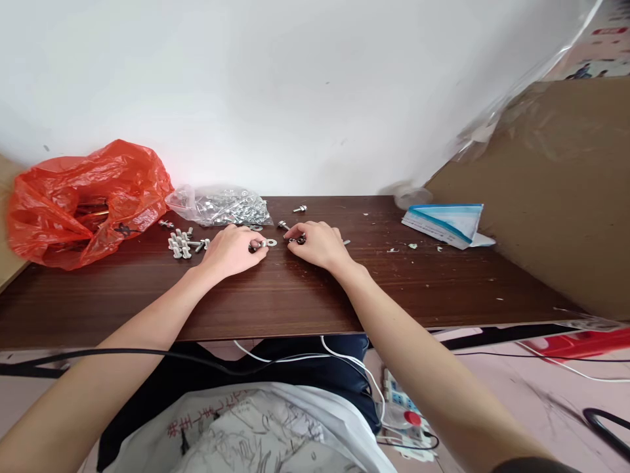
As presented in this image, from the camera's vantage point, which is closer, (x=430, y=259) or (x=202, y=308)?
(x=202, y=308)

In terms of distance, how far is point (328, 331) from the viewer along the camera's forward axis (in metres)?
0.27

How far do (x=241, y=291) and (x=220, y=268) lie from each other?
62mm

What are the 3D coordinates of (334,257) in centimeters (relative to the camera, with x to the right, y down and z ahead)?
(2.3, 3.7, 31.1)

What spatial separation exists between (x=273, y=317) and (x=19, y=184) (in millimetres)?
421

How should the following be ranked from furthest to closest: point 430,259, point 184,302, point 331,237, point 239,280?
point 430,259 > point 331,237 > point 239,280 > point 184,302

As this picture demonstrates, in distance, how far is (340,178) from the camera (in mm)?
536

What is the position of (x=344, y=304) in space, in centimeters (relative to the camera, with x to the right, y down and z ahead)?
(3.5, 12.0, 30.9)

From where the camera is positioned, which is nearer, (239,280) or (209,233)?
(239,280)

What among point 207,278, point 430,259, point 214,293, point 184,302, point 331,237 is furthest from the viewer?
point 430,259

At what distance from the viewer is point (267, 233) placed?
0.40 metres

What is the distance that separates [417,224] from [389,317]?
31.6 centimetres

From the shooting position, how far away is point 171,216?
353mm

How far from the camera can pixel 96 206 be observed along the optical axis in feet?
1.05

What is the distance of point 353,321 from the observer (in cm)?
29.7

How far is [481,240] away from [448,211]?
10.1cm

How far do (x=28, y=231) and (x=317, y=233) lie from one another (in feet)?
1.33

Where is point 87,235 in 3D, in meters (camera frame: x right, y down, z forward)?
(-0.362, -0.005, 0.249)

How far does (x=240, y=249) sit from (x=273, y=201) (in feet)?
0.86

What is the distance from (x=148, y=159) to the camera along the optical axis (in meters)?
0.28

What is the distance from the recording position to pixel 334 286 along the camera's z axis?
0.33 meters

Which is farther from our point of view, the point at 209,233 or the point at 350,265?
the point at 209,233

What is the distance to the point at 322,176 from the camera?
0.51 meters
